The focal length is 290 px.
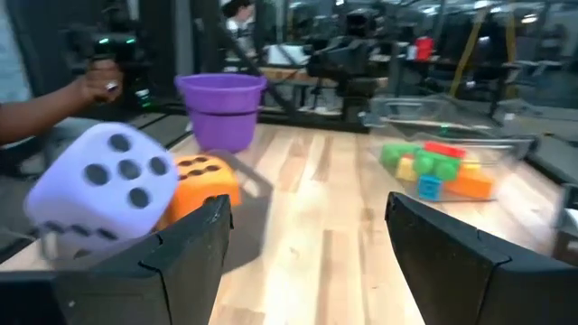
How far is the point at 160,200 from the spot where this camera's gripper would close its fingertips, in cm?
16.9

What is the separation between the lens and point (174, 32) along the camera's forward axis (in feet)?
12.475

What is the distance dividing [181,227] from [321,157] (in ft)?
1.696

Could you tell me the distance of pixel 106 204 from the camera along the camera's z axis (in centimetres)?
20.2

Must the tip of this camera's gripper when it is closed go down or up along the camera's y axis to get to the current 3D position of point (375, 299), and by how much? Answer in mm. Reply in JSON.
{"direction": "down", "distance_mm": 118}

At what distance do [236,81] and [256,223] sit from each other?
0.399 m

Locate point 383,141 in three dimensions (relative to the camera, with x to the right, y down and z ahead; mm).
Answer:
(183, -34, 559)

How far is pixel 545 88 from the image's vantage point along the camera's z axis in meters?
4.103

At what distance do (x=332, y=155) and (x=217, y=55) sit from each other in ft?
1.246

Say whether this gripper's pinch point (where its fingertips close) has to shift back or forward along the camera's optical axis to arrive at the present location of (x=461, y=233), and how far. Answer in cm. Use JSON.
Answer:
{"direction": "back", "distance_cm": 3.7}

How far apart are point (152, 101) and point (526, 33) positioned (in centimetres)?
491.6

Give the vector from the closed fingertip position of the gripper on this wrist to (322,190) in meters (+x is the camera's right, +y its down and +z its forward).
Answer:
(0.046, 0.032, 0.357)

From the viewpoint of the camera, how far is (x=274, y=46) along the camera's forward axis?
1903 millimetres

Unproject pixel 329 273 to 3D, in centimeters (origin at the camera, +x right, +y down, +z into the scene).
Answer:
(4.5, 12.2, 31.2)

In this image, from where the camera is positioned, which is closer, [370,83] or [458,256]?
[458,256]

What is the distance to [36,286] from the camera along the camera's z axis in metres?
0.034

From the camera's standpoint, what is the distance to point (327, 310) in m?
0.271

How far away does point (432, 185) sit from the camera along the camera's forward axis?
44.3 cm

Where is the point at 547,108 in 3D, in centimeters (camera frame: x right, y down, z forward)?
(372.0, -72.0, 413.0)

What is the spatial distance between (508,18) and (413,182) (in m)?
4.589

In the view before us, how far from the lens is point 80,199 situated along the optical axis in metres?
0.196

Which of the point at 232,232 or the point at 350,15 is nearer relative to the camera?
the point at 232,232

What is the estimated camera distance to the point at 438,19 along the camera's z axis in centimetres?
367.5

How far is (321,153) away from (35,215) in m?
0.472

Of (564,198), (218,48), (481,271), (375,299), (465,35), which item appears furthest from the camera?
(465,35)

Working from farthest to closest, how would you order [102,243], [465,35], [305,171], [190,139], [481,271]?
[465,35] → [190,139] → [305,171] → [102,243] → [481,271]

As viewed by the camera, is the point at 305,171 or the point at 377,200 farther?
the point at 305,171
